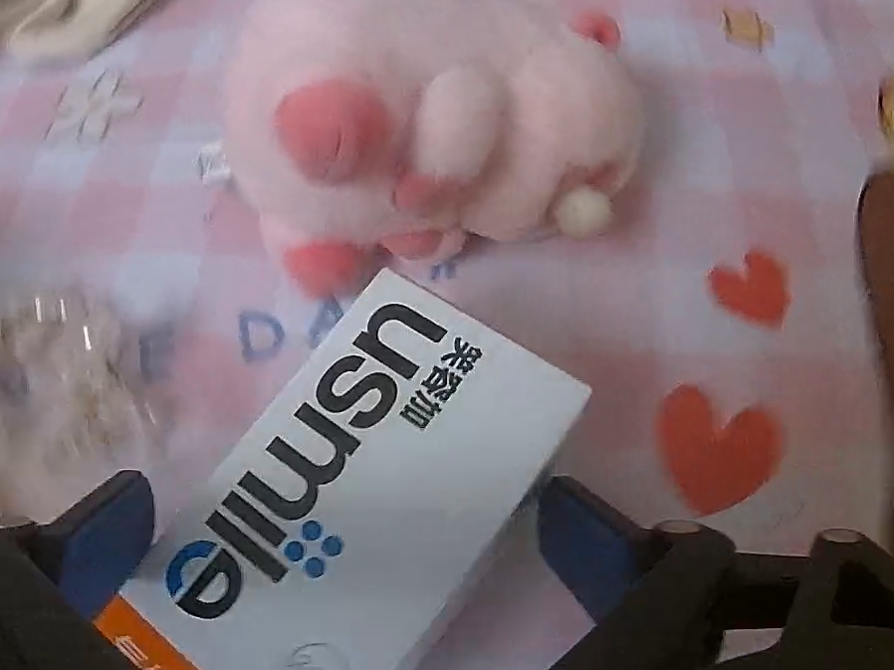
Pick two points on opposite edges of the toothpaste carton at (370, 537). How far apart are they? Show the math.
Physical span ≈ 4.7 cm
Endpoints: (242, 437), (458, 607)
Span in the image = √((458 − 242)² + (607 − 437)²) = 275 px
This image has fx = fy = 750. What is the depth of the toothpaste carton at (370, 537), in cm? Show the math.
Distance = focal length × physical span / span in the image = 750 × 4.7 / 275 = 12.8 cm
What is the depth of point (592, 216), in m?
0.176
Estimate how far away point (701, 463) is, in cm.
16.5
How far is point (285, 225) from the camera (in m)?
0.189
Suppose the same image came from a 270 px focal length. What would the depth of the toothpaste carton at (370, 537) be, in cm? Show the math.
Distance = focal length × physical span / span in the image = 270 × 4.7 / 275 = 4.6 cm
